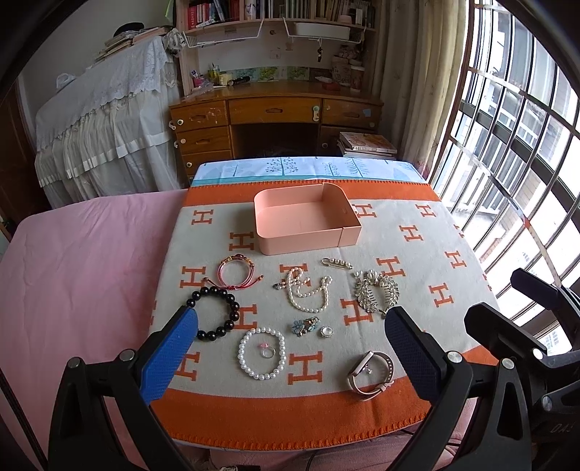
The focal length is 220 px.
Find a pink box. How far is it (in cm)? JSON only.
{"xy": [303, 218], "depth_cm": 44.1}
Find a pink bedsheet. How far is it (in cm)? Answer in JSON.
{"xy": [103, 262], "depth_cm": 51.4}
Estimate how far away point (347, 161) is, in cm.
60.1
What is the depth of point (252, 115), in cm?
103.2
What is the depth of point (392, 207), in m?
0.47
